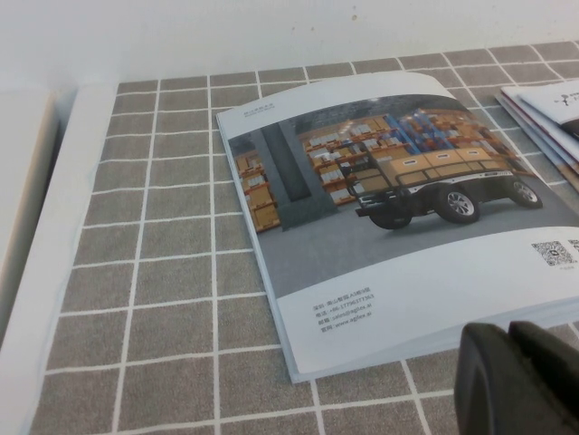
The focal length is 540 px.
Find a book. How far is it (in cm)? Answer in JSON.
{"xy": [403, 227], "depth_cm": 34.0}
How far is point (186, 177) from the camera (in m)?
0.42
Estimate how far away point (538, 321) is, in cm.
29.8
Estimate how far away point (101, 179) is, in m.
0.42
